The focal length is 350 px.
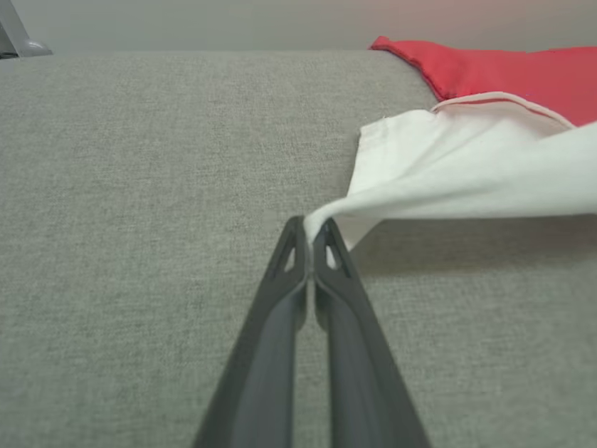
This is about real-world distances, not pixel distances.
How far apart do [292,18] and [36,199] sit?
425 mm

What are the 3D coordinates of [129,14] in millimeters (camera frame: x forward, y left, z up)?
(450, 231, 286)

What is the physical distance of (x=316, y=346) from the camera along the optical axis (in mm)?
129

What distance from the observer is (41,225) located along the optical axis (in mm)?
153

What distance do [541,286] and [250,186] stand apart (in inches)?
5.44

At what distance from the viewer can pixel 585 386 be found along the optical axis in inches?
5.00

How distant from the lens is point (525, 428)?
0.118 meters

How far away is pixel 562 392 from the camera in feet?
0.411

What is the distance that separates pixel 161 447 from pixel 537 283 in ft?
0.515

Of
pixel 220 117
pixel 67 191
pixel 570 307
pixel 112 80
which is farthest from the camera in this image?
pixel 112 80

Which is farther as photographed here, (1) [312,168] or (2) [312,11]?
(2) [312,11]

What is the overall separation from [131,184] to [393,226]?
12.8cm

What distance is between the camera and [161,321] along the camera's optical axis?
13.1 cm

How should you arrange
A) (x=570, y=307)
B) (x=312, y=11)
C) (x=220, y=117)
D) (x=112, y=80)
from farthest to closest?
(x=312, y=11)
(x=112, y=80)
(x=220, y=117)
(x=570, y=307)

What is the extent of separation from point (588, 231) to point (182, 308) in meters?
0.192

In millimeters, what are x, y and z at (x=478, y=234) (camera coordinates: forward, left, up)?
(163, -84, -5)

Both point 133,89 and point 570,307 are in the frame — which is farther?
point 133,89

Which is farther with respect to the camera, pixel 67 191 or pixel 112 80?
pixel 112 80

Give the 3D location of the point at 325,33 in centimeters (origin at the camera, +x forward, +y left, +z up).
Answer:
(48.2, -3.9, 27.5)

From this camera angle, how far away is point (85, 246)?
14.7 cm

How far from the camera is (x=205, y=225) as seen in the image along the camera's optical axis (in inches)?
6.16

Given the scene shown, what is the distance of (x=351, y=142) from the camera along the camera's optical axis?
0.646 feet
